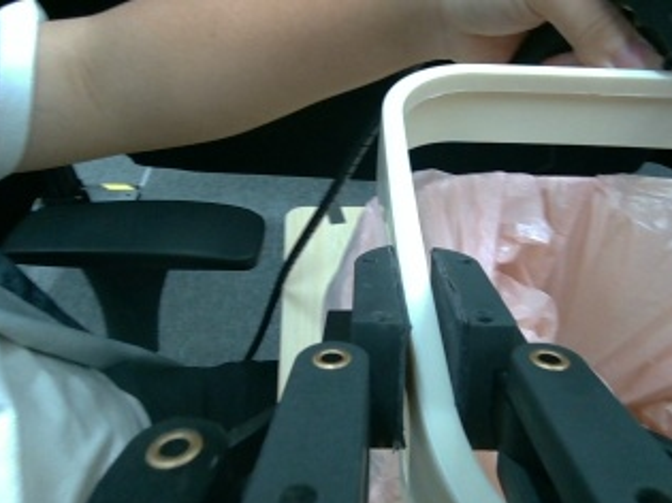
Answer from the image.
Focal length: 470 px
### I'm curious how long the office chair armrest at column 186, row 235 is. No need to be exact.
about 0.25 m

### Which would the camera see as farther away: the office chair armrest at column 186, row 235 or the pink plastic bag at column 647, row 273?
the office chair armrest

